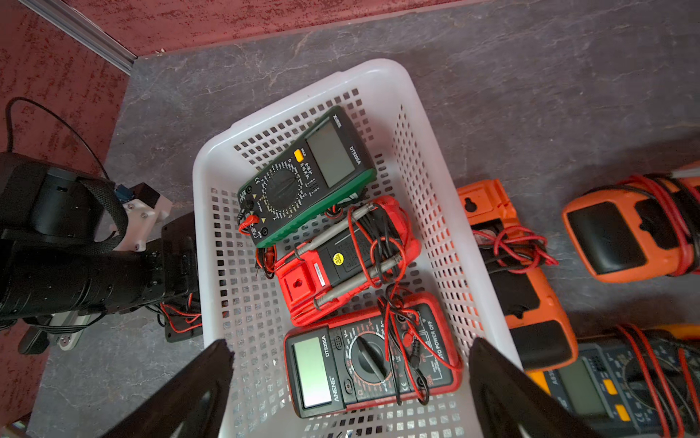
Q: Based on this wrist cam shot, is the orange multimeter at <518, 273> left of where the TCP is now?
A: No
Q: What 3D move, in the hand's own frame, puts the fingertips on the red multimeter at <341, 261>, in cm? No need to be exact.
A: left 1, down 7, forward 15
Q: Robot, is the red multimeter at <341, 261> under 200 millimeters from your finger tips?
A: Yes
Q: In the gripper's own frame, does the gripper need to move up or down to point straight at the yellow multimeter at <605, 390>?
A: down
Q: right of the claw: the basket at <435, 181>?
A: Yes
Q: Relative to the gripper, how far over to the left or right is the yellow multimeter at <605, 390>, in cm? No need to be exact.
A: right 22
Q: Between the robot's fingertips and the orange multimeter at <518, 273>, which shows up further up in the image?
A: The orange multimeter at <518, 273>
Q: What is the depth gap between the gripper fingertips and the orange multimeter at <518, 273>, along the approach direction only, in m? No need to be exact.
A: 0.12
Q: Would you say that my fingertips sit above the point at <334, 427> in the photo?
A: Yes
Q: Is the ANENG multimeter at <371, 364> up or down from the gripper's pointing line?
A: down
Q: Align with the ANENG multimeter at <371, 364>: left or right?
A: right
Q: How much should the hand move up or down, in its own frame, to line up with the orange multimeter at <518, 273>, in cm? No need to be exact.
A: down 6
